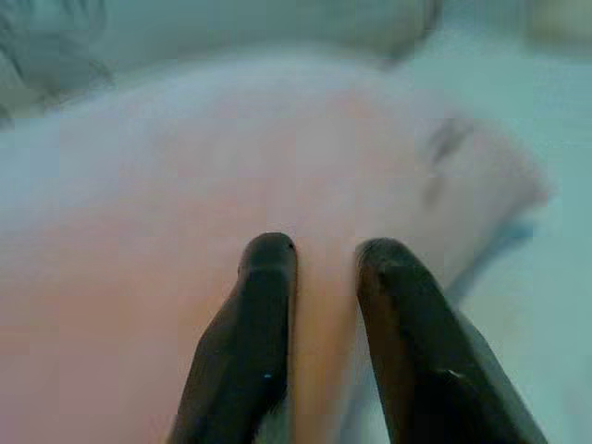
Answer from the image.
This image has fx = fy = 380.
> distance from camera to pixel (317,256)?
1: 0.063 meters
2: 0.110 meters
2
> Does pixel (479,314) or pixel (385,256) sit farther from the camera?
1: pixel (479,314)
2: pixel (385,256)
1
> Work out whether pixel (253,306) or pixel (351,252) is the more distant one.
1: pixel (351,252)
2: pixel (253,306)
1
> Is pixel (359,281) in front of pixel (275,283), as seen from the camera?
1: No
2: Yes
1
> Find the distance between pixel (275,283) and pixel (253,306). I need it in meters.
0.008 meters
